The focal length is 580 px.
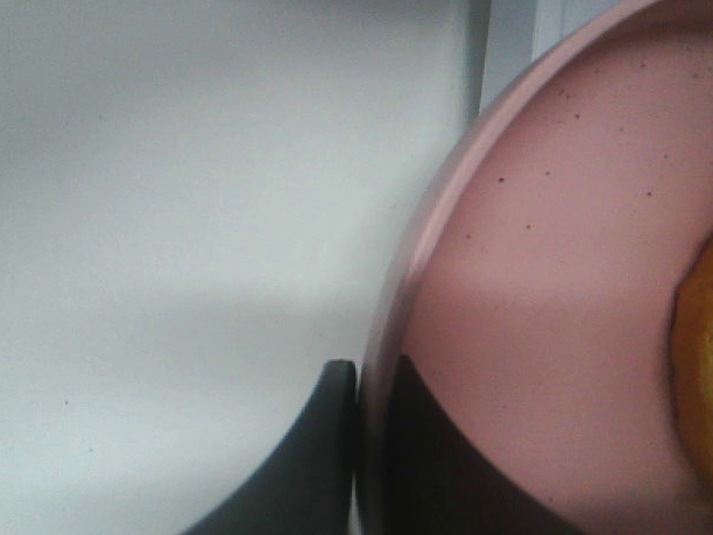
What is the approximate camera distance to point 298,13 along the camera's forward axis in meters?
0.18

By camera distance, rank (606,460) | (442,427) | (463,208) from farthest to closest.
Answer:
(606,460), (463,208), (442,427)

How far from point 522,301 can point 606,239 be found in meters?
0.03

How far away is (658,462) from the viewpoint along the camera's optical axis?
15.1cm

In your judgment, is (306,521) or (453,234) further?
(453,234)

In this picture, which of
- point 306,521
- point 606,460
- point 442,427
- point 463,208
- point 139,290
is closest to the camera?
point 306,521

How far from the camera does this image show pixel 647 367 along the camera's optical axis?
14.9cm

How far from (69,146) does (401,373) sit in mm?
125

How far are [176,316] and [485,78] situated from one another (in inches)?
4.77

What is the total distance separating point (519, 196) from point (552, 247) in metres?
0.02

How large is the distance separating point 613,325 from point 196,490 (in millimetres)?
133

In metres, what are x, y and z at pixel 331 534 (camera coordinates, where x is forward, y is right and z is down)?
(0.063, -0.003, 0.028)

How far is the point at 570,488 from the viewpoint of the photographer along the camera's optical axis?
143 mm

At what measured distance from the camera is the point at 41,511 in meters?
0.17

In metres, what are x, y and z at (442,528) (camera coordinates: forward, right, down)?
(0.064, 0.009, 0.028)

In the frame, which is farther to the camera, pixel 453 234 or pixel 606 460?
pixel 606 460

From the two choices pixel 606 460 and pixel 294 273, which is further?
pixel 294 273

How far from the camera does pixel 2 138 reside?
0.17 meters

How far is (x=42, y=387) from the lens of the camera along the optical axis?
0.570ft

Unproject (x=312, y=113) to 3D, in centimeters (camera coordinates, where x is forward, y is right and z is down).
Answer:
(18.9, -1.4, -5.0)

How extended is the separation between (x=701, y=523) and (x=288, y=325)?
0.13 m

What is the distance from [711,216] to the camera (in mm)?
149

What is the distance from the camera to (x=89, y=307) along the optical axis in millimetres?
176
